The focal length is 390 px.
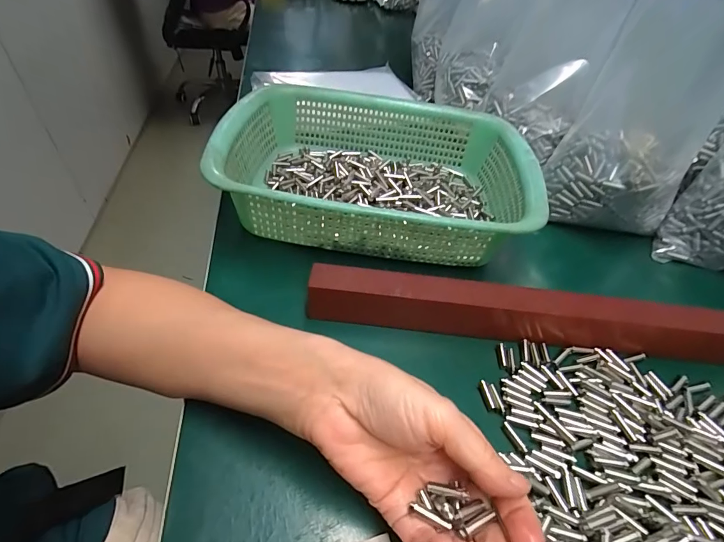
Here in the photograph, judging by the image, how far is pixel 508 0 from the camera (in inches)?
20.39

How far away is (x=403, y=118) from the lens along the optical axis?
460 mm

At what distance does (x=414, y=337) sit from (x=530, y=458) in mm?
112

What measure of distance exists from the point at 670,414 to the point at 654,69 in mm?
327

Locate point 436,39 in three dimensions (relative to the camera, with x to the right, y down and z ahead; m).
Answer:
(0.121, -0.378, 0.632)

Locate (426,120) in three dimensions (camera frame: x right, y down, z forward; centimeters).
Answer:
(7.6, -17.7, 45.7)

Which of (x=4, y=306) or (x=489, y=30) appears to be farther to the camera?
(x=489, y=30)

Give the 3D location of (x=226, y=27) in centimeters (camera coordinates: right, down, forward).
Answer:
(-65.7, -118.9, 189.1)

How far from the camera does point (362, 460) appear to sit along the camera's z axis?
0.630 ft

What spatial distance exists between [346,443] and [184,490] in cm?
10.2

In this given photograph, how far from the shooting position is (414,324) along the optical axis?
0.309 metres

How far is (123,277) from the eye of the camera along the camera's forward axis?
0.892 ft

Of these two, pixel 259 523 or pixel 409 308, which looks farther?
pixel 409 308

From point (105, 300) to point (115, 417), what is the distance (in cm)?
45.0

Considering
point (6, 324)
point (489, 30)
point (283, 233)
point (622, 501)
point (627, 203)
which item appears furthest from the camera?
point (489, 30)

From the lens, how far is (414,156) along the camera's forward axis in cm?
48.3

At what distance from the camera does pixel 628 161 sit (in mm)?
378

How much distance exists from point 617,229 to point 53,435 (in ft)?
2.631

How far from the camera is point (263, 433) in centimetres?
23.9

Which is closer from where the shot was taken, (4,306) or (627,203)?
(4,306)

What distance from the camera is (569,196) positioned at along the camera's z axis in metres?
0.411

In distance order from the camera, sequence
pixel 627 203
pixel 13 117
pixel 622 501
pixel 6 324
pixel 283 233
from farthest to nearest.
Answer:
1. pixel 13 117
2. pixel 627 203
3. pixel 283 233
4. pixel 622 501
5. pixel 6 324

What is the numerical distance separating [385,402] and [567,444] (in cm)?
14.6
